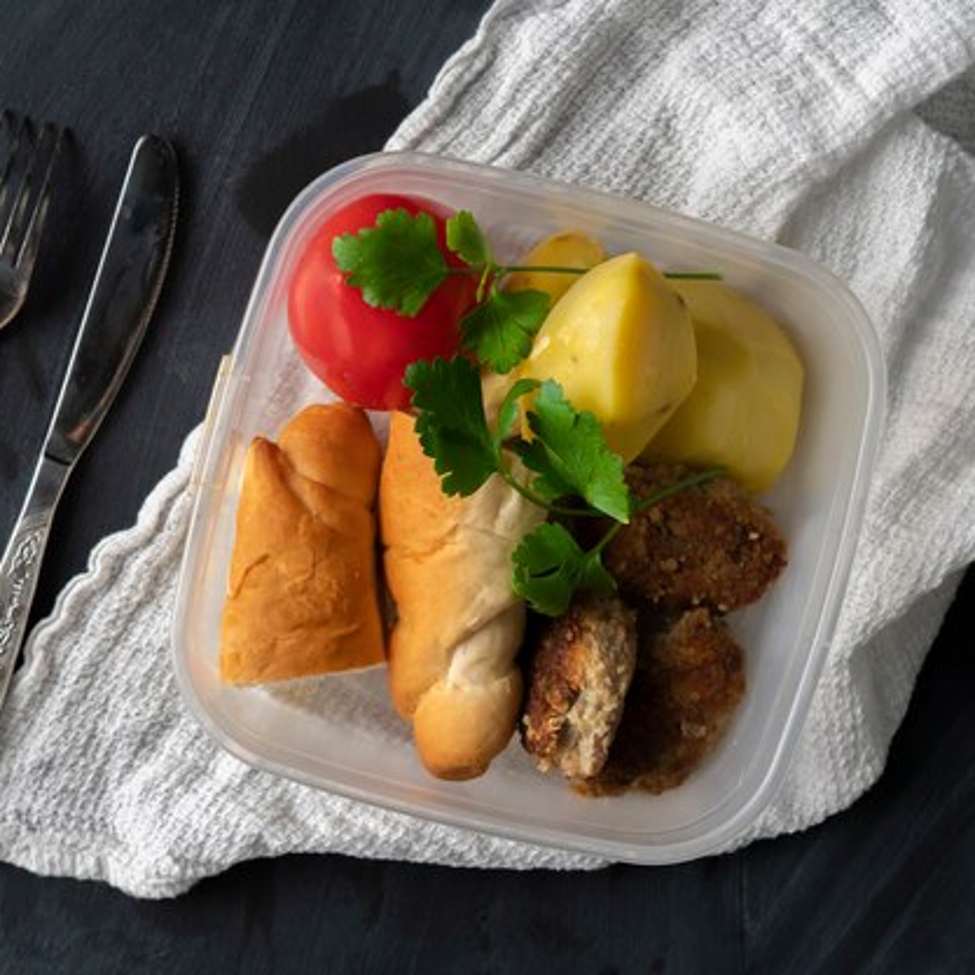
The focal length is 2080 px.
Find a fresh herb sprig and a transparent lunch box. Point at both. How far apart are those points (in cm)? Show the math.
Fresh herb sprig: pixel (424, 270), depth: about 56.1 cm
Transparent lunch box: pixel (770, 630), depth: about 61.1 cm
Offset in the image plane: about 14.3 cm
Depth offset = 61.1 - 56.1 = 5.0 cm
Distance = sqrt(offset in the image plane^2 + depth offset^2) = sqrt(14.3^2 + 5.0^2) = 15.1 cm
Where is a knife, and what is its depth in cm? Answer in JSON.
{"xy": [59, 454], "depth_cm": 64.9}
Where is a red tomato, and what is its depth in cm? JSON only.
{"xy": [363, 328], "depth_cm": 57.3}
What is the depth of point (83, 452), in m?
0.65
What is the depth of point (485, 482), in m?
0.55
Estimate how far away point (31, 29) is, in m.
0.66
